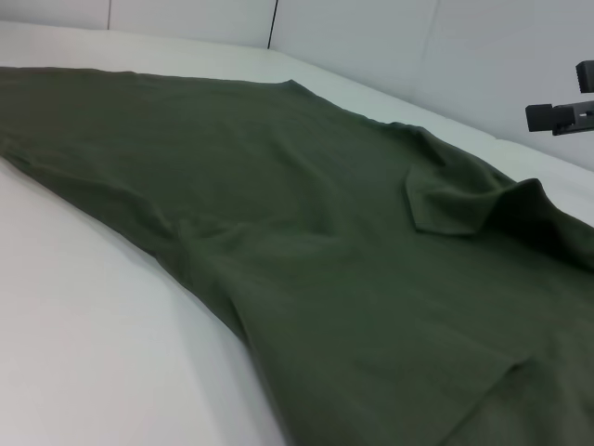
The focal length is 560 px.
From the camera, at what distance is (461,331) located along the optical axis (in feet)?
1.094

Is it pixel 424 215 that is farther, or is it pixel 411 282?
pixel 424 215

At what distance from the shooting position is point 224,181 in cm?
46.4

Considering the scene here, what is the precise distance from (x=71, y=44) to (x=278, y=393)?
2.492ft

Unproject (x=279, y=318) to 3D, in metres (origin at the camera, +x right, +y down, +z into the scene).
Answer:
(-0.006, 0.048, 0.297)

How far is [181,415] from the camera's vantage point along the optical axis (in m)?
0.227

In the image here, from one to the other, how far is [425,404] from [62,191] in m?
0.265

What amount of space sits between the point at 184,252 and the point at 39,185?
132 mm

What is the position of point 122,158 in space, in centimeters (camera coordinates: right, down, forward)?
(-13.6, -5.5, 45.9)

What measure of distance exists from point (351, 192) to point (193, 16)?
78.3cm

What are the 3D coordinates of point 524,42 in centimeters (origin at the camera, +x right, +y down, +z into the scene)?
(37.1, -29.2, 90.5)

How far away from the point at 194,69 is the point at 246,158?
0.410 meters

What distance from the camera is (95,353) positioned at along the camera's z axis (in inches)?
9.74

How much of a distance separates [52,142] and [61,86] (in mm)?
176

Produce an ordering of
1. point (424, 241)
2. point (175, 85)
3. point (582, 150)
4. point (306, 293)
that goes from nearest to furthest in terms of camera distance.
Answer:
point (306, 293) < point (424, 241) < point (175, 85) < point (582, 150)

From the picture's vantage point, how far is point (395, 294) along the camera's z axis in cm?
35.3

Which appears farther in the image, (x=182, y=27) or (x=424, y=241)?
(x=182, y=27)

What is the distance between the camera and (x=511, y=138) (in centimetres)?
93.9

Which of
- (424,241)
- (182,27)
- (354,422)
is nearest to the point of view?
(354,422)

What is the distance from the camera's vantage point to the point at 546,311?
15.15 inches

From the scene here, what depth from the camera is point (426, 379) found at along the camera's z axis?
0.928 ft

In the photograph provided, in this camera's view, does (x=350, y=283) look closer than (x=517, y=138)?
Yes

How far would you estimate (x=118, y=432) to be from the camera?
0.695ft
